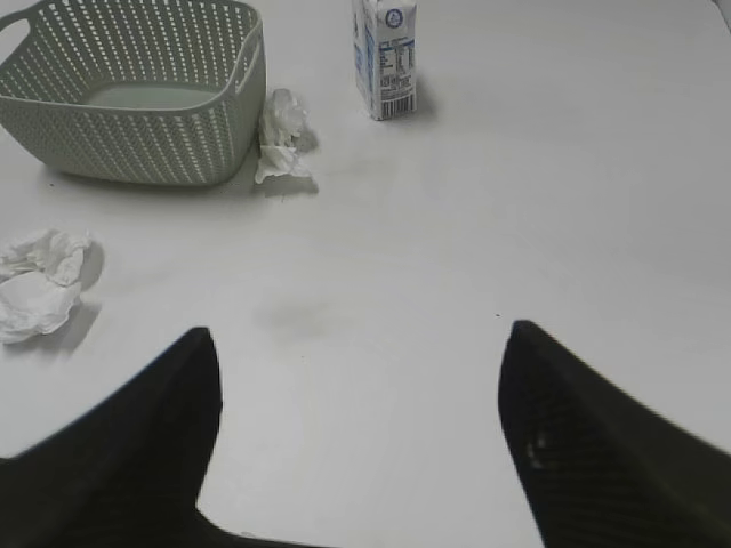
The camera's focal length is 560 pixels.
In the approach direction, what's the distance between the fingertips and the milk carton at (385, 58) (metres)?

Moving straight along its axis, the tool tip reaches the level of the milk carton at (385, 58) after 0.375 m.

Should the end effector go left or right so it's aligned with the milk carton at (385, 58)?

The side of the gripper that the milk carton at (385, 58) is on is the right.

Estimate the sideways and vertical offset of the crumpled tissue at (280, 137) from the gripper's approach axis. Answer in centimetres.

To line the gripper up with the crumpled tissue at (280, 137) in its own frame, it should move 6.2 cm left and 3.3 cm down.

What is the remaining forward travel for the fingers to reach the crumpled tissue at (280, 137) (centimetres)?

Along the gripper's pointing direction, the crumpled tissue at (280, 137) lies ahead of the fingertips by 37.1 cm.

